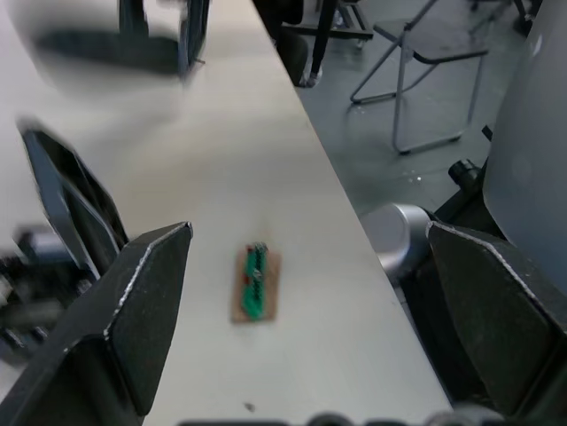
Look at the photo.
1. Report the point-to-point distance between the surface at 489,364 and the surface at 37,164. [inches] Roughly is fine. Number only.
5
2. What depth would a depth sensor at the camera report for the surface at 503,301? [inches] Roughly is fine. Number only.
3
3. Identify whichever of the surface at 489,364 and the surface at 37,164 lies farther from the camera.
surface at 37,164
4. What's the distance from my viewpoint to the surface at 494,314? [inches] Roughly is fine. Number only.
3
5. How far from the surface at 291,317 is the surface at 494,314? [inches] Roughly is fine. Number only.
6
